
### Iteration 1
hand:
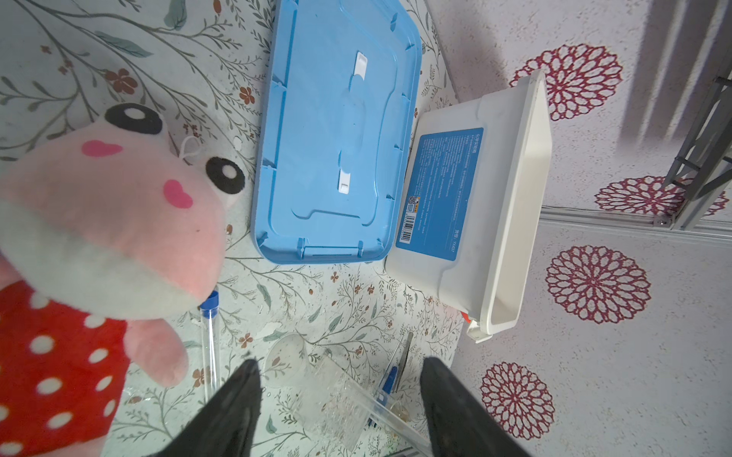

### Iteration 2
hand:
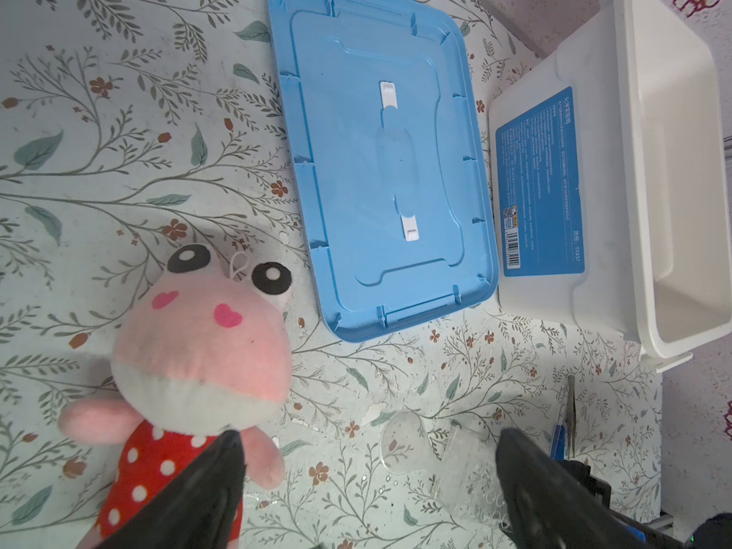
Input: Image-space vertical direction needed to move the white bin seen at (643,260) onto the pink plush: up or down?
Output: down
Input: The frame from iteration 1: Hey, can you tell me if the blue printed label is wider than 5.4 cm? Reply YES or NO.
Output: YES
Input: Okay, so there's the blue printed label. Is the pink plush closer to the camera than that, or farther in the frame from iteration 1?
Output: closer
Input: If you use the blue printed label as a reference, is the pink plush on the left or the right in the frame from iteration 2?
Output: left
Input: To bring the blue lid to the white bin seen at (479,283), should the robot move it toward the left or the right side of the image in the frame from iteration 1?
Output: right
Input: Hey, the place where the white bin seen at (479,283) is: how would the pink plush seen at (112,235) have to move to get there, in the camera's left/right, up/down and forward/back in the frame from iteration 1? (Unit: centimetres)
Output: right by 27.7 cm / down by 6.2 cm / forward by 19.8 cm
